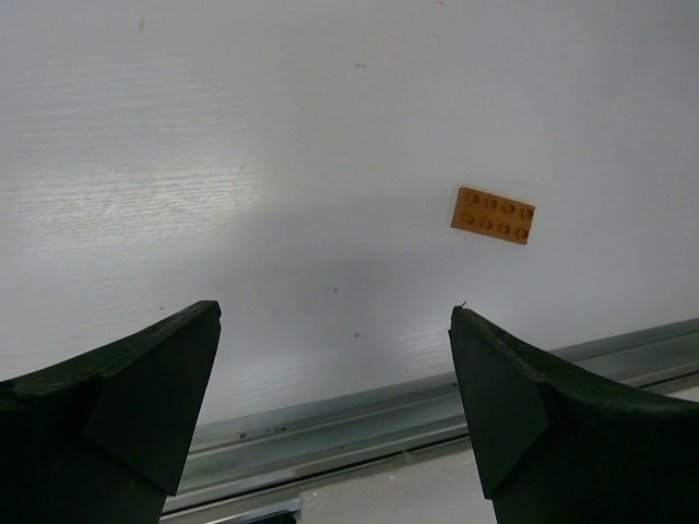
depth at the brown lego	13 inches.
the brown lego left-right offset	Right by 4 inches.
